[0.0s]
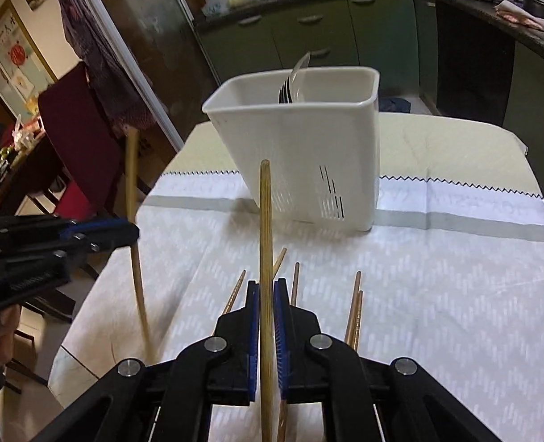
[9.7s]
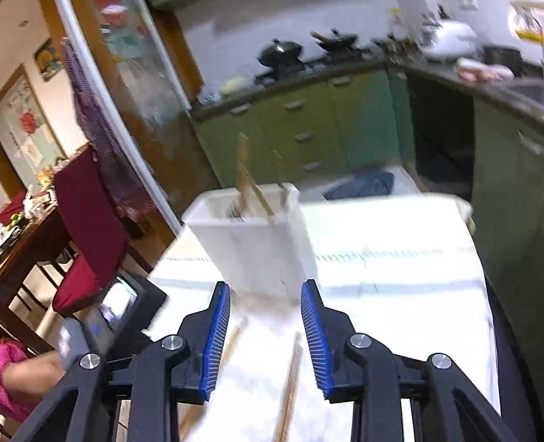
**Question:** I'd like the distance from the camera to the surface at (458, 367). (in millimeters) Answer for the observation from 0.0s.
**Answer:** Maybe 173 millimetres.

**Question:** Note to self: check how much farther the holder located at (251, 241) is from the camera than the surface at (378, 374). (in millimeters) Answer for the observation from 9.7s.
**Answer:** Close to 259 millimetres.

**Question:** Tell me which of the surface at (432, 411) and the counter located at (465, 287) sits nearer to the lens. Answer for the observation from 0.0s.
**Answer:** The surface at (432, 411) is in front.

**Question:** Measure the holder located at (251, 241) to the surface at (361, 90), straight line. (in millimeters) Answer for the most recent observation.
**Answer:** About 1576 millimetres apart.

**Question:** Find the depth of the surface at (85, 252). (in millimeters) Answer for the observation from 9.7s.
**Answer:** The depth is 1006 millimetres.

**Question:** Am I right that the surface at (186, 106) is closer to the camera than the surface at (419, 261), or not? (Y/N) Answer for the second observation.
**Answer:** N

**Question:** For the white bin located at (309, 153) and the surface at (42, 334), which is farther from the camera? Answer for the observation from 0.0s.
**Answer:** The surface at (42, 334) is deeper.

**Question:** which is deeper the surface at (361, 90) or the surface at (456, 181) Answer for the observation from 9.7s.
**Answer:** The more distant is the surface at (361, 90).

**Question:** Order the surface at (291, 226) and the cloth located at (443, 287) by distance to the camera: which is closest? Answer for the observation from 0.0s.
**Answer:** The cloth located at (443, 287) is closer to the camera.

